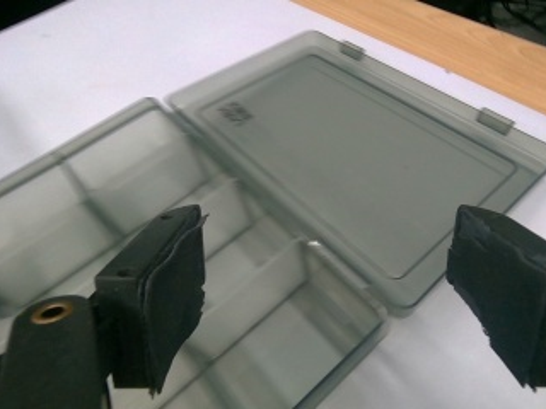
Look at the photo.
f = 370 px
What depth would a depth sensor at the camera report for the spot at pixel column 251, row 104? 0.283 m
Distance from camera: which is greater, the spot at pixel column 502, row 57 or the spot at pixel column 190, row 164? the spot at pixel column 502, row 57
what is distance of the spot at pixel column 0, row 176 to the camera 0.282 m
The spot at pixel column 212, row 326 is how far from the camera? 0.154 m
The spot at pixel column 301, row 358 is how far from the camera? 0.169 m
